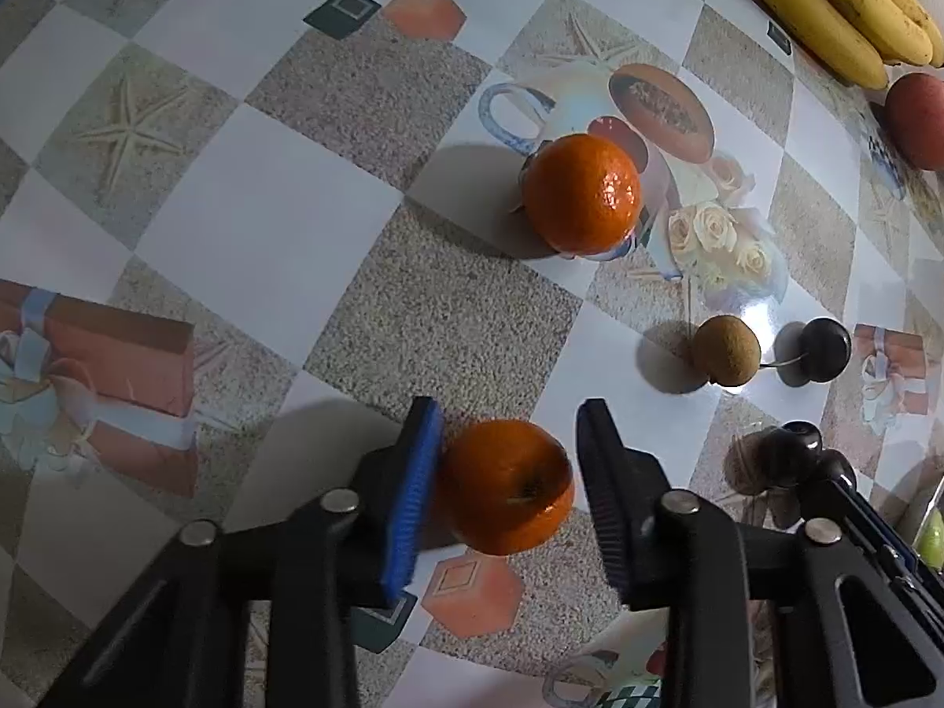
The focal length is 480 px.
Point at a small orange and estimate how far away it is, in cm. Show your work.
Location: (580, 186)
Edge pixels: (581, 134), (581, 254)
Apparent size = 254 - 134 = 120 px
True size ≈ 3.5 cm
Depth = focal length * true size / apparent size = 480 * 3.5 / 120 = 14.0 cm
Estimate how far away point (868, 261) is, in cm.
21.3
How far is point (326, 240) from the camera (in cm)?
13.7
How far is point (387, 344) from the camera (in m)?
0.136
